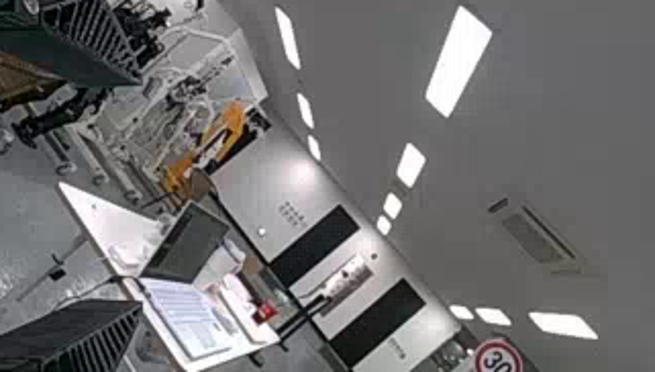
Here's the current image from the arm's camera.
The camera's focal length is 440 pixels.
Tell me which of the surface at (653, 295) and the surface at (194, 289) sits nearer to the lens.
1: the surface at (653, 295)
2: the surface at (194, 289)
2
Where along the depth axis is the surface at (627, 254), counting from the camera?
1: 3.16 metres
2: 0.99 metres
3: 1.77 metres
1
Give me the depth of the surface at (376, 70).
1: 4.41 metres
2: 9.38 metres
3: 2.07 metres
1
